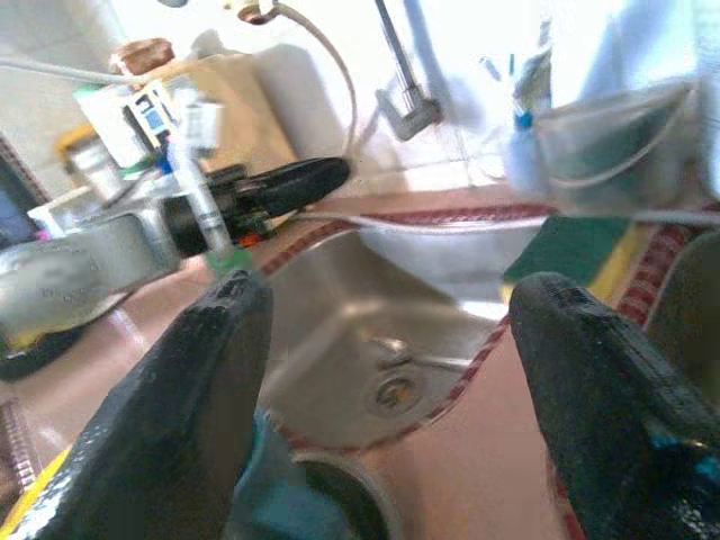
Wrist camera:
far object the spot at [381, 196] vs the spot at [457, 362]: The spot at [381, 196]
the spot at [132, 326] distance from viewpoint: 68 cm
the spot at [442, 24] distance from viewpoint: 51 cm
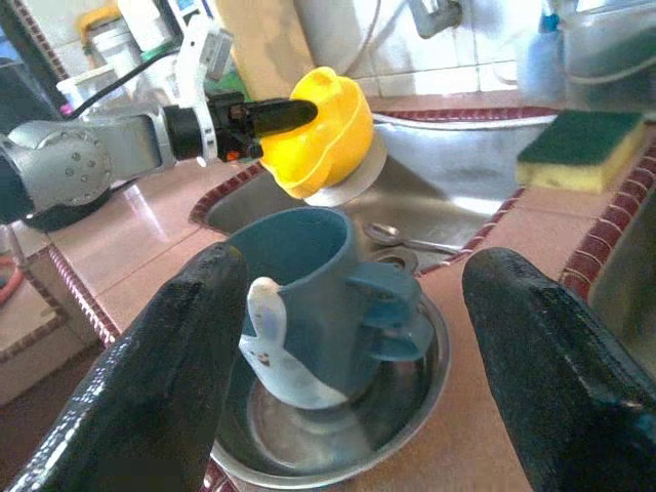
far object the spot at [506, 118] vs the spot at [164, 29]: The spot at [164, 29]
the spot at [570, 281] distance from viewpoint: 26 cm
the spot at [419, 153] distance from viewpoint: 62 cm
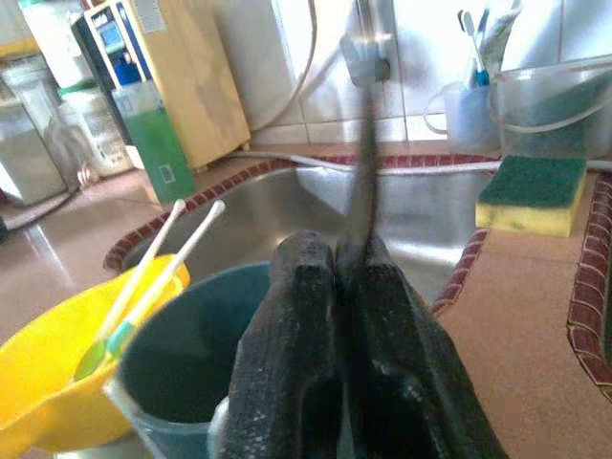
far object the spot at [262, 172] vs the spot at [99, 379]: The spot at [262, 172]
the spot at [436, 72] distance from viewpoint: 51 cm
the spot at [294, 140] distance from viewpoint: 72 cm
